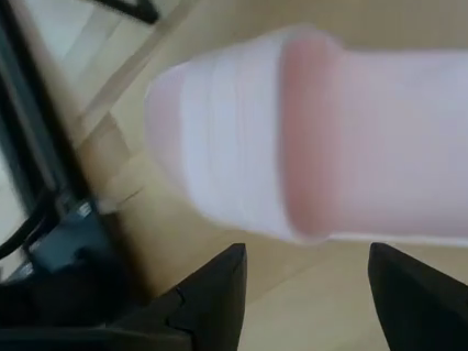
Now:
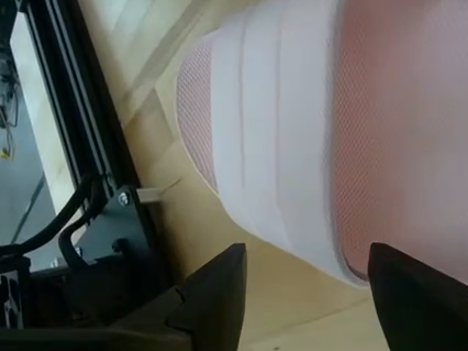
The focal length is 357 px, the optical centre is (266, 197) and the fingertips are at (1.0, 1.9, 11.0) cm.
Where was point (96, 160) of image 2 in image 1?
[46, 178]
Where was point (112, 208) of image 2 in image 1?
[71, 221]
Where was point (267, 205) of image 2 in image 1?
[232, 196]
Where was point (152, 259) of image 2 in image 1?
[116, 263]
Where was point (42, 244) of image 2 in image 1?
[2, 257]
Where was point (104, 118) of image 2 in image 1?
[53, 139]
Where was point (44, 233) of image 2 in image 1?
[4, 247]
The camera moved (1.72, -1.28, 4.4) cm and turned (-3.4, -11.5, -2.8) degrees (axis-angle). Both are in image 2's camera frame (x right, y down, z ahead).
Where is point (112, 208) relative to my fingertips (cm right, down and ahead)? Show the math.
In image 1: (71, 221)
Lens distortion: small
Without the rotation = (71, 221) rotated by (3.4, 11.5, 2.8) degrees = (156, 192)
Parallax in x = 156 - 112 = 44 px
Pixels from centre = 156 - 266 = -110 px
Depth = (focal length × move right - pixels from centre × move ahead) / parallax = (357 × 1.72 - (-110) × 4.4) / 44 = (614.04 - (-484)) / 44 = 1098.04 / 44 = 25.0 cm
Right of the camera = (x - centre x) × depth / focal length = (112 - 266) × 25.0 / 357 = -10.8 cm
Down from the camera = (y - centre y) × depth / focal length = (208 - 197) × 25.0 / 357 = 0.8 cm
From the fingertips = (right, down, depth) - fingertips = (-10.8, 0.8, 25.0) - (1.0, 1.9, 11.0) = (-11.8, -1.1, 14.0) cm
Between the fingers? no
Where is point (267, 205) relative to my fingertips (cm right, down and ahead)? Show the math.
In image 1: (232, 196)
Lens distortion: small
Without the rotation = (232, 196) rotated by (3.4, 11.5, 2.8) degrees = (305, 175)
Parallax in x = 305 - 267 = 38 px
Pixels from centre = 305 - 266 = 39 px
Depth = (focal length × move right - pixels from centre × move ahead) / parallax = (357 × 1.72 - 39 × 4.4) / 38 = (614.04 - 171.6) / 38 = 442.44 / 38 = 11.6 cm
Right of the camera = (x - centre x) × depth / focal length = (267 - 266) × 11.6 / 357 = 0.0 cm
Down from the camera = (y - centre y) × depth / focal length = (205 - 197) × 11.6 / 357 = 0.3 cm
From the fingertips = (right, down, depth) - fingertips = (0.0, 0.3, 11.6) - (1.0, 1.9, 11.0) = (-1.0, -1.6, 0.6) cm
Between the fingers? maybe
